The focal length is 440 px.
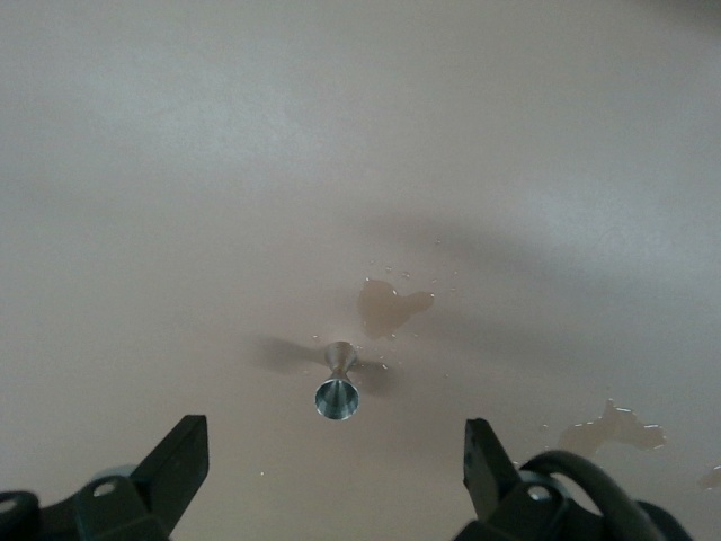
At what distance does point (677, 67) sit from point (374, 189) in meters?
0.378

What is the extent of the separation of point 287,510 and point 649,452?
1.713 ft

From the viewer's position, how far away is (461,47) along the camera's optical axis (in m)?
0.496

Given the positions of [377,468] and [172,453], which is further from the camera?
[377,468]

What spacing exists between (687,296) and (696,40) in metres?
0.308

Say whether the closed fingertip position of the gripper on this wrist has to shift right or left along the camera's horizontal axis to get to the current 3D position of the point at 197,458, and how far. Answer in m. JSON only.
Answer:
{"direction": "left", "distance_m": 0.047}

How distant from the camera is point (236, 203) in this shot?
531 mm

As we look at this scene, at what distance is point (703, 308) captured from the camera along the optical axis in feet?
1.863

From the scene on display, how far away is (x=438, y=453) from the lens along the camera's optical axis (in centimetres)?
60.9

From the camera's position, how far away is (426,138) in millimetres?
517

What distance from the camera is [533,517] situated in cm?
10.1

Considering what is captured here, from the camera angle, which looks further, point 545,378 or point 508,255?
point 545,378

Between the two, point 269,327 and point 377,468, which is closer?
point 269,327

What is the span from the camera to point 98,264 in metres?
0.546

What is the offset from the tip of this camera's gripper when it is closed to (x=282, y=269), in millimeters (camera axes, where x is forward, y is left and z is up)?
(385, 92, 69)

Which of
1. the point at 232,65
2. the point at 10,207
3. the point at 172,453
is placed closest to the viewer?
the point at 172,453

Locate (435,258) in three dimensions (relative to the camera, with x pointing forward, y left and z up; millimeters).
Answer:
(549, -89, 21)

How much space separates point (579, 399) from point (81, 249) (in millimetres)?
681

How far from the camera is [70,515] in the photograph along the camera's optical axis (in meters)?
0.105

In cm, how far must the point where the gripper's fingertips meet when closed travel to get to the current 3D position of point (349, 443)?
47.2

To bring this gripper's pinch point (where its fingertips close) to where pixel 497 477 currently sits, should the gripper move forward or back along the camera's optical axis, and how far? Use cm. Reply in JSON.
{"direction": "back", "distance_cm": 4.9}

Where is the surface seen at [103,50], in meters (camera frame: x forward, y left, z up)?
(0.493, 0.297, 0.256)

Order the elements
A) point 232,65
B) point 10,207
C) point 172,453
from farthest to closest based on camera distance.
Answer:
1. point 10,207
2. point 232,65
3. point 172,453

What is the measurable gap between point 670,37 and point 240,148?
0.513 meters

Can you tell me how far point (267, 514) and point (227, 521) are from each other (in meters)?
0.061

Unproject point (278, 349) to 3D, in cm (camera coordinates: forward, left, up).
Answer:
(57.3, 11.2, -9.8)

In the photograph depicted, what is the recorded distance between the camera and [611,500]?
0.286 meters
